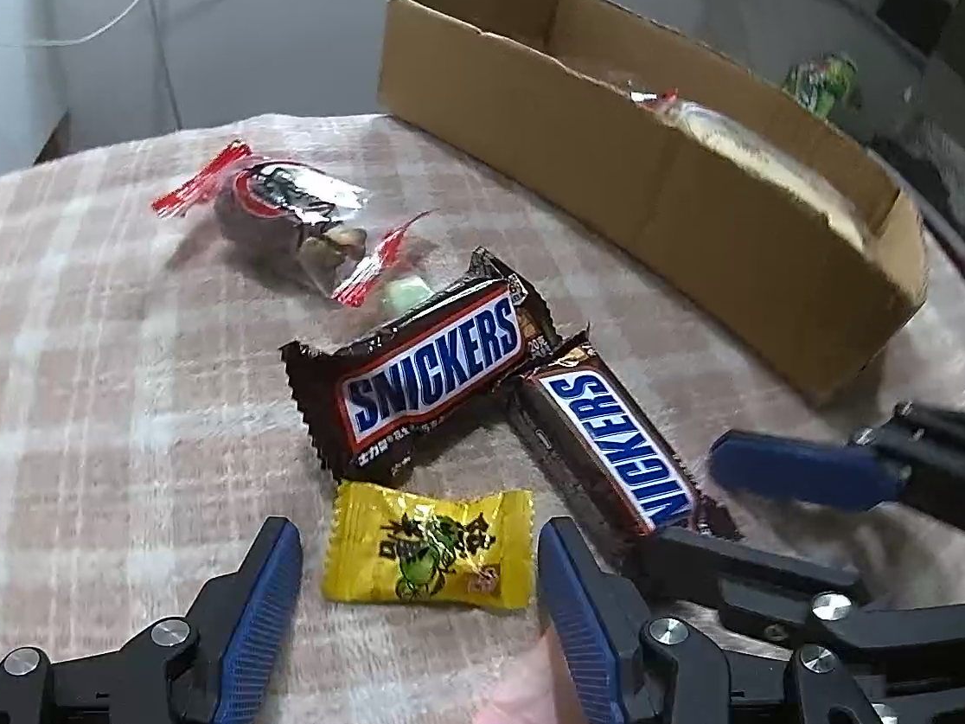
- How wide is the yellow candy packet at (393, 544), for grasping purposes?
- 2.4 centimetres
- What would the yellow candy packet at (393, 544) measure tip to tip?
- 4.6 centimetres
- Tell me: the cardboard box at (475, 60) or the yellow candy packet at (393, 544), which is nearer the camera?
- the yellow candy packet
